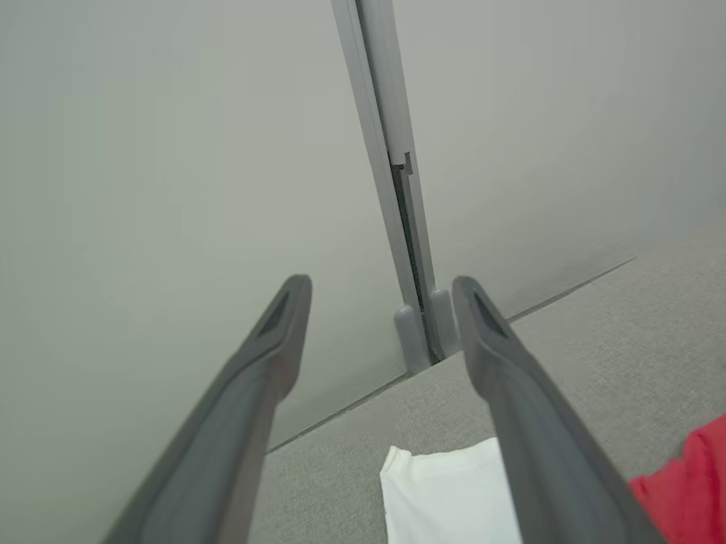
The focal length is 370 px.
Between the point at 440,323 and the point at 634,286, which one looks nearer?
the point at 634,286

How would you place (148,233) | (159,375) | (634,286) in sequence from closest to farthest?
1. (634,286)
2. (148,233)
3. (159,375)

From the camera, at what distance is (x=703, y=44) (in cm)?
60.1

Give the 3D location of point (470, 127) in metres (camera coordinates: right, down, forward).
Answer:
(0.169, -0.227, 0.555)

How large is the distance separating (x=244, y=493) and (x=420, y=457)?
277 millimetres

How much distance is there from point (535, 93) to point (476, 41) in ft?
0.452

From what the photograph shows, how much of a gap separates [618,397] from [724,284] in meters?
0.209

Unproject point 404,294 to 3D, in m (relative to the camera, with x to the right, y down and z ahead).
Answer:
(0.076, 0.039, 0.655)

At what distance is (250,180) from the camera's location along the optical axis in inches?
19.21

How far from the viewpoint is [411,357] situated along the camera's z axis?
71.6 centimetres

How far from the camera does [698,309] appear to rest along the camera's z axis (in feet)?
1.115

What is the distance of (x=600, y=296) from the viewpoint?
0.405 meters

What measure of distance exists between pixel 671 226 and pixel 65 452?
1.267m

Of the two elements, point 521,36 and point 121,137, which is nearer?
point 121,137

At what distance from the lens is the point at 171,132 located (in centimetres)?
43.5

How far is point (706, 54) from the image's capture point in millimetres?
613

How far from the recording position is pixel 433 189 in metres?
0.587
